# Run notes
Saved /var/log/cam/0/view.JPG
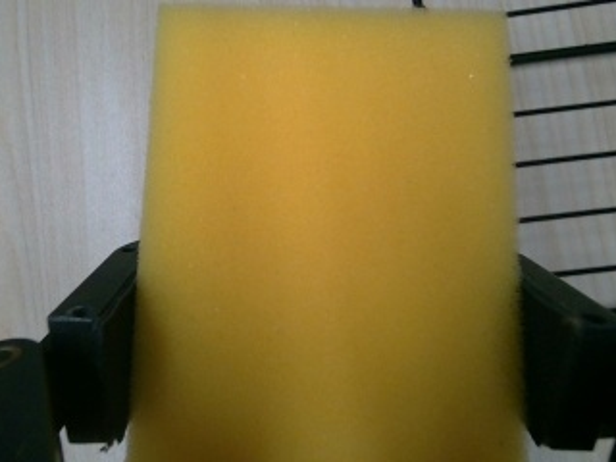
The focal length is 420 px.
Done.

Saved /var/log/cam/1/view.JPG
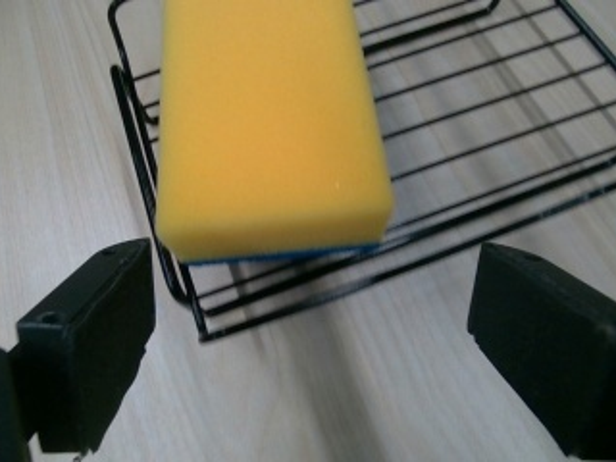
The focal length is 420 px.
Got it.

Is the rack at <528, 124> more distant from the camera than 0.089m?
Yes

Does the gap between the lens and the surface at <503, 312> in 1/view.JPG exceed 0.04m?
Yes

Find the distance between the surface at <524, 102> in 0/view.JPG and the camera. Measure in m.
0.180m

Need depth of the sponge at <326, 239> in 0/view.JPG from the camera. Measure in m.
0.071m

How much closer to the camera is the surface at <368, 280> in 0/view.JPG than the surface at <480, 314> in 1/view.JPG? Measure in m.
0.024m

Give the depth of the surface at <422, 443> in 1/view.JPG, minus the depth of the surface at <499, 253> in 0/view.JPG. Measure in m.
0.085m

